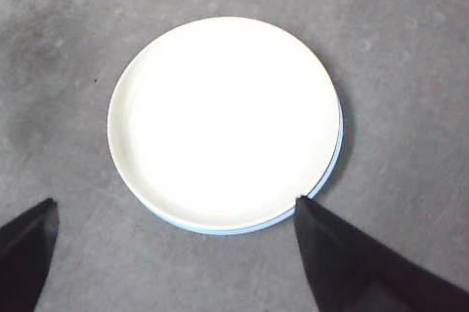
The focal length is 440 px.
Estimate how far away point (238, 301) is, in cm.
33.9
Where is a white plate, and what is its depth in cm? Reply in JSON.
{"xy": [225, 114], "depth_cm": 41.5}
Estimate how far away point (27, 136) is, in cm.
46.4
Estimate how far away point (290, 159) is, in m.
0.376
